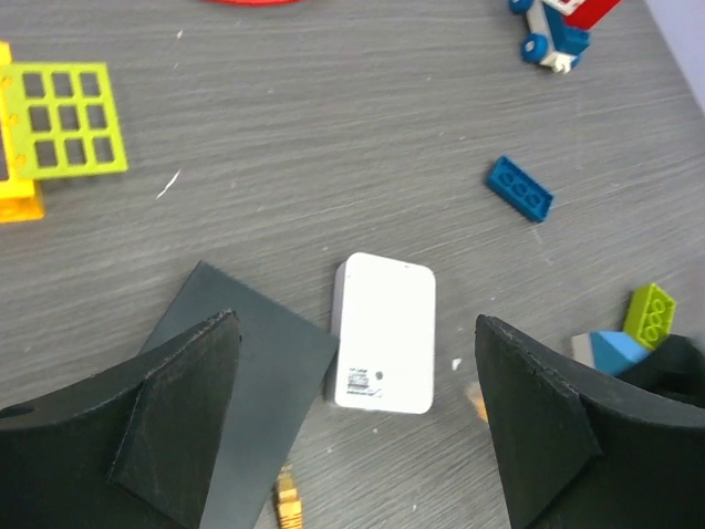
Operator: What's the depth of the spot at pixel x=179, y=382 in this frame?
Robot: approx. 10.2 centimetres
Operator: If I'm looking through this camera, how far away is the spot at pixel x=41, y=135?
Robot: approx. 26.3 centimetres
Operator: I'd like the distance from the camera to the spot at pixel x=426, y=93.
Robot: approx. 43.2 centimetres
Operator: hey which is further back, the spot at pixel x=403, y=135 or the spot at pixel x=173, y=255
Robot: the spot at pixel x=403, y=135
